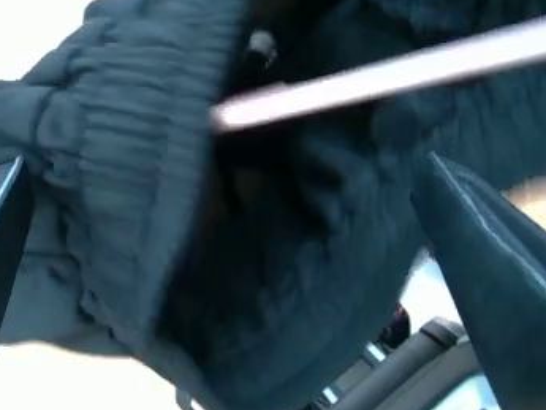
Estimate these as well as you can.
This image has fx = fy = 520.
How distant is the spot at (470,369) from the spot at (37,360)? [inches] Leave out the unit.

45.3

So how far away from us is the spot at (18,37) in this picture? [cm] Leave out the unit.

112.7

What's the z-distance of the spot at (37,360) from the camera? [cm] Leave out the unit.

125.3

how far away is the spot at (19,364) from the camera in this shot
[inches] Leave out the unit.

49.2

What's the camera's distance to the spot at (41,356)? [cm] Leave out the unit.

125.0

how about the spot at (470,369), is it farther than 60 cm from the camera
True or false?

False

